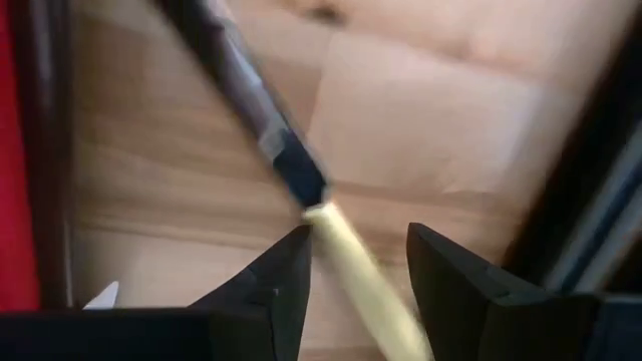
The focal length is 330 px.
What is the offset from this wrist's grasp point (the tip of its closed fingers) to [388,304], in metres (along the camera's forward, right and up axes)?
(0.014, 0.013, -0.028)

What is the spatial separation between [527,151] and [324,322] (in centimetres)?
9.7

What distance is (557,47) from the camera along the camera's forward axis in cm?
9.7

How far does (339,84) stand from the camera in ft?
0.306

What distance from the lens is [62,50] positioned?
0.075 m

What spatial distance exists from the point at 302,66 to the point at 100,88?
0.055 metres

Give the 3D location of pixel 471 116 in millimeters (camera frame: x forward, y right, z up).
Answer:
(102, 46, 20)

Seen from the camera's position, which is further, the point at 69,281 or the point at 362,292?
the point at 362,292

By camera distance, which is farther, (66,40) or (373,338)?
(373,338)

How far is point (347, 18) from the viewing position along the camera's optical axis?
8.7cm

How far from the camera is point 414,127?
101 mm

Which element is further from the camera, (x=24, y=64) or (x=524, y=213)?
(x=524, y=213)

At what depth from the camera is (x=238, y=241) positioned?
109 millimetres

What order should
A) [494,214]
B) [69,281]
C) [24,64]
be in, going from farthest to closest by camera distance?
[494,214] > [69,281] > [24,64]

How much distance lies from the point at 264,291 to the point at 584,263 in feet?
0.344

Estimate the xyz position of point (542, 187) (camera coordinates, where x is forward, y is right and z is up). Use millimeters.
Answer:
(114, 76, -2)

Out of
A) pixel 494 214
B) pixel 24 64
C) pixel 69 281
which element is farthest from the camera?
pixel 494 214

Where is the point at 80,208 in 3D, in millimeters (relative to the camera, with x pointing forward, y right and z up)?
(99, -75, -8)

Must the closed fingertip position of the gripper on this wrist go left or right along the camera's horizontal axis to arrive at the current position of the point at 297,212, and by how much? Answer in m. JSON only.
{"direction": "left", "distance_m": 0.020}

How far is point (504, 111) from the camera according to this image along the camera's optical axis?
10.3 cm

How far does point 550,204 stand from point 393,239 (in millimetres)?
54

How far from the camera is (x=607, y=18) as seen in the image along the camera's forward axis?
9.5 cm

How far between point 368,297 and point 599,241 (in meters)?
0.077

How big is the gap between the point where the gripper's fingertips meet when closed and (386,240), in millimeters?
14

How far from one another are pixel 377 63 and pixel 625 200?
8.4 cm

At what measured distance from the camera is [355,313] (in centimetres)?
12.9

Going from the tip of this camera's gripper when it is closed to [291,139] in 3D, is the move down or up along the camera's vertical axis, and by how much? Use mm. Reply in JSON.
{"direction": "up", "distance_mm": 31}
